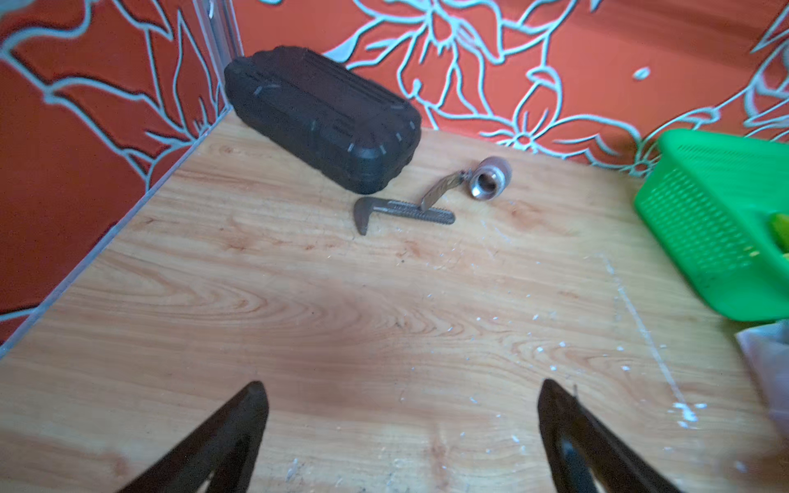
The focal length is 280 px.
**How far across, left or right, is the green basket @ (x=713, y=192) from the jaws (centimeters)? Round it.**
Right 36 centimeters

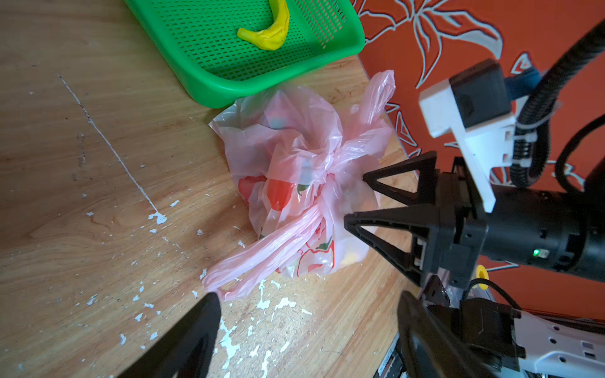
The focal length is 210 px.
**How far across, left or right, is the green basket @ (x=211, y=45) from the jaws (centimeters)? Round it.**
Left 14 centimeters

